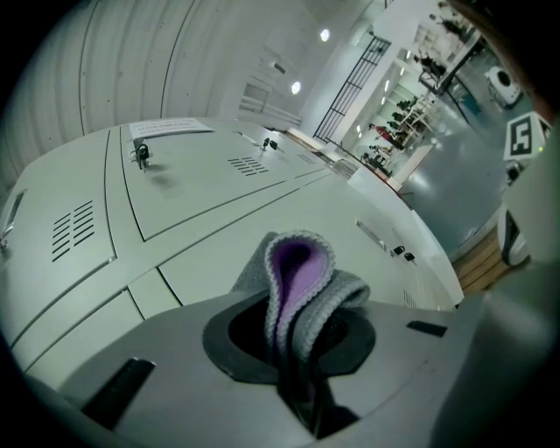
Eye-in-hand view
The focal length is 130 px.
The surface at x=179, y=150 is how far from the camera?
(a) 19.0 cm
(b) 30.8 cm
a
The surface at x=283, y=192 is how far from the camera?
(a) 10.2 cm
(b) 15.5 cm
(c) 23.3 cm
(d) 35.2 cm
c
The surface at x=318, y=196 is how far from the camera?
(a) 45.3 cm
(b) 11.6 cm
(c) 28.7 cm
(d) 18.2 cm
c
The surface at x=205, y=248 is how far from the camera?
(a) 17.1 cm
(b) 11.3 cm
(c) 25.9 cm
(d) 7.4 cm
b
